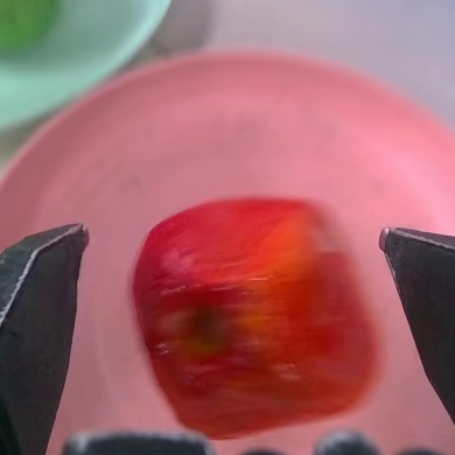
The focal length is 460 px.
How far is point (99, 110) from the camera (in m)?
0.180
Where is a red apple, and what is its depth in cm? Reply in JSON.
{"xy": [253, 312], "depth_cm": 9.7}
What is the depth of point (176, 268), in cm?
10.6
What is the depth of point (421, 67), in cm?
22.6
